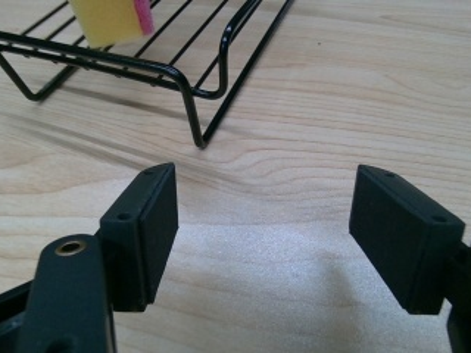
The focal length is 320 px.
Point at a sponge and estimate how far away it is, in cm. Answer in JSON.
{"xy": [114, 19], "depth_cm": 13.9}
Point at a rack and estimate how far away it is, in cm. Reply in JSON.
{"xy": [161, 72], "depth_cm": 11.8}
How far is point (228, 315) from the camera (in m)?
0.110
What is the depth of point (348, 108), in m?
0.163
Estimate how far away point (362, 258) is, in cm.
11.8
